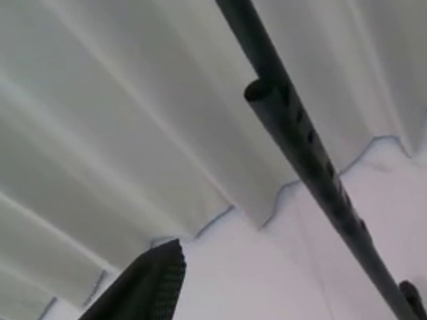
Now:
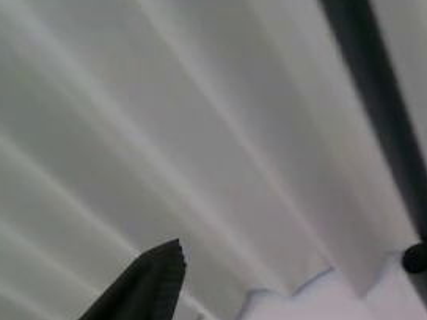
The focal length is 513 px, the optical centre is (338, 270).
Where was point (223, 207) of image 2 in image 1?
[108, 149]
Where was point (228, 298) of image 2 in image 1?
[130, 250]
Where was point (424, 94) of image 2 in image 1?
[288, 13]
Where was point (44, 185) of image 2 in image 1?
out of view
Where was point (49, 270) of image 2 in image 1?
out of view
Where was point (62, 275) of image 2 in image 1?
out of view
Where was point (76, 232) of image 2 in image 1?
out of view
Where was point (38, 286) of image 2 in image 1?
out of view
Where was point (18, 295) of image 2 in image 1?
out of view
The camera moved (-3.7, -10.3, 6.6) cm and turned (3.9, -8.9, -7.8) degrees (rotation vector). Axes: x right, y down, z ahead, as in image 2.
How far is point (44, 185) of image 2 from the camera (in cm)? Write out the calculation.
Match in image 1: out of view, so can't triangulate
Estimated depth ≈ 101.0 cm
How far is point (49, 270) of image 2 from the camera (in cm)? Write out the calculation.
Match in image 1: out of view, so can't triangulate
Estimated depth ≈ 118.3 cm
